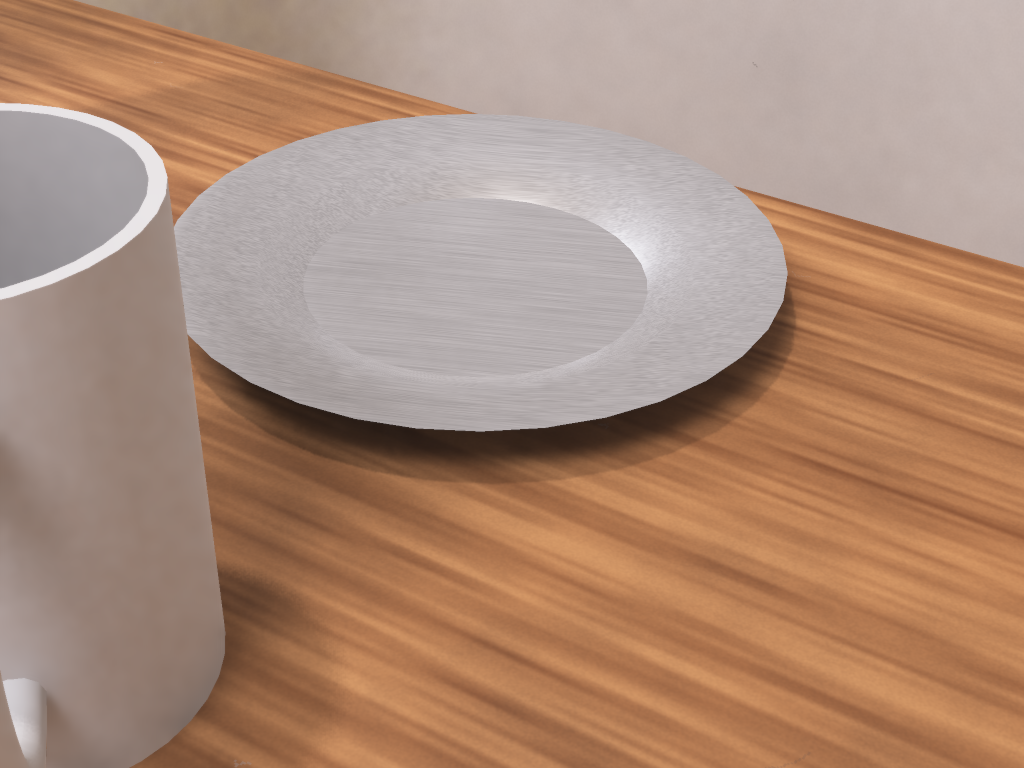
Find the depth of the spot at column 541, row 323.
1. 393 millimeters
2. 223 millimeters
1
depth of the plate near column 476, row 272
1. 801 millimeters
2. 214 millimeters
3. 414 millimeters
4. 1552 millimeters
3
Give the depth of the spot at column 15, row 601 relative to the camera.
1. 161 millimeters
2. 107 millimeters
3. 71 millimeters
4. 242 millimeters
4
